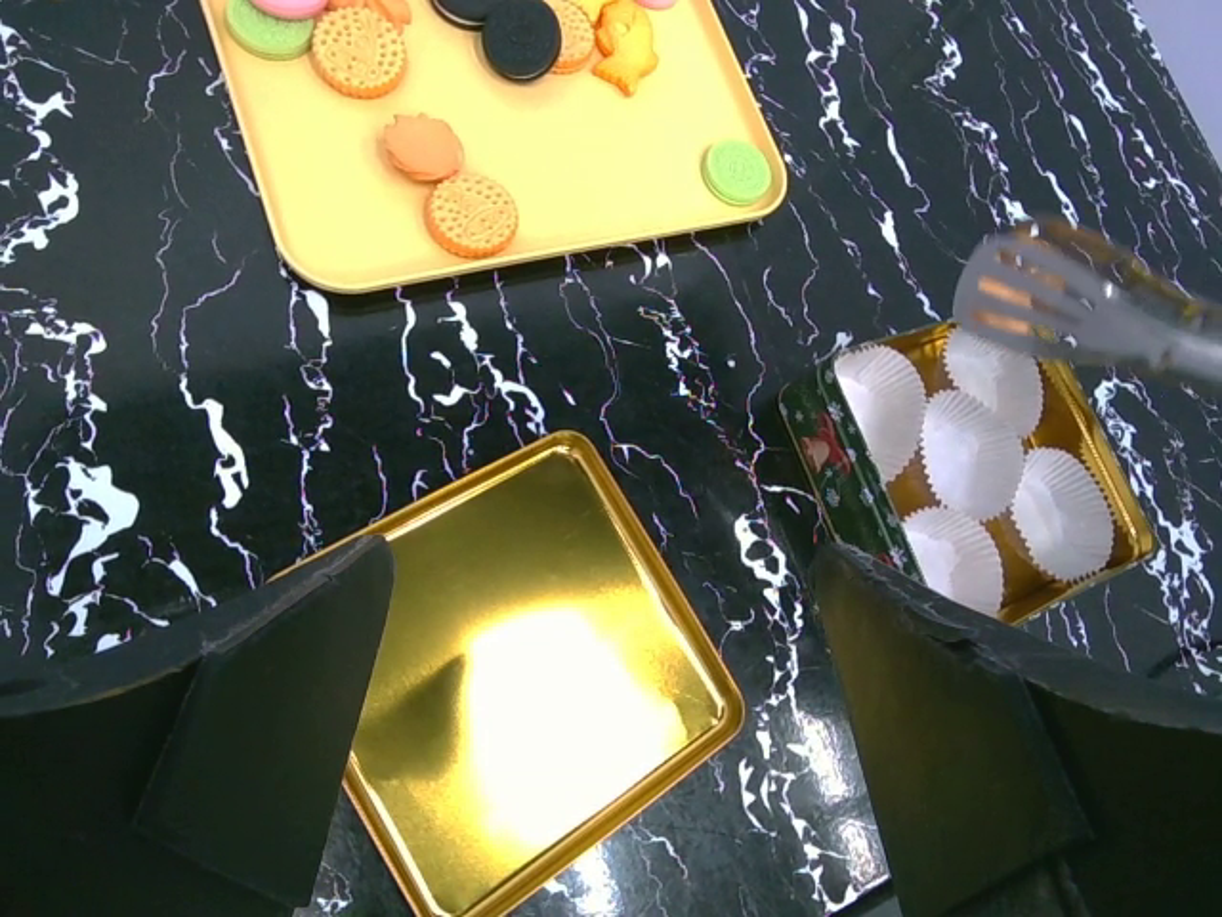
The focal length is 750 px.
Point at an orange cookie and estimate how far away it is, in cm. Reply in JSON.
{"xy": [468, 211], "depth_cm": 39.5}
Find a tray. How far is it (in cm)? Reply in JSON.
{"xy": [596, 163], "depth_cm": 44.1}
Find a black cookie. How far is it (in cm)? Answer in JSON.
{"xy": [520, 37], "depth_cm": 42.8}
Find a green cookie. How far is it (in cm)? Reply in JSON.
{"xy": [277, 39], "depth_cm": 39.3}
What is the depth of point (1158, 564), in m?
0.498
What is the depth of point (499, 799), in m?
0.334
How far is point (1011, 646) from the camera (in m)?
0.092
